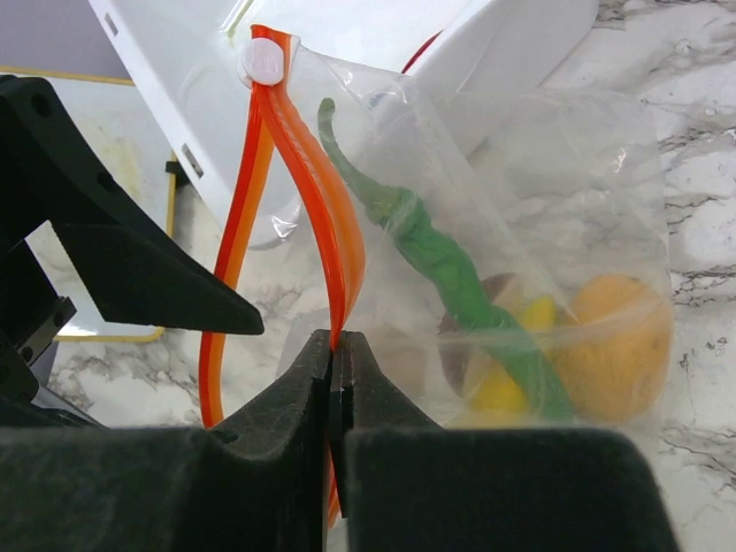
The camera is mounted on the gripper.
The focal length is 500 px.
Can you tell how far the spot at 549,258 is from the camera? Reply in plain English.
13.8 inches.
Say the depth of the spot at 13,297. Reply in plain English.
7.4 inches or so.
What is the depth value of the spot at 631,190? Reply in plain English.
Roughly 13.4 inches.
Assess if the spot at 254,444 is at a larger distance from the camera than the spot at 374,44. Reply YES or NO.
NO
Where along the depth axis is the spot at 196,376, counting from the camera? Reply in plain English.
About 20.8 inches.
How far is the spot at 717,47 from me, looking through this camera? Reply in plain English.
Estimated at 13.0 inches.
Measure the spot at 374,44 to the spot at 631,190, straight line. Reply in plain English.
Somewhere around 10.8 inches.
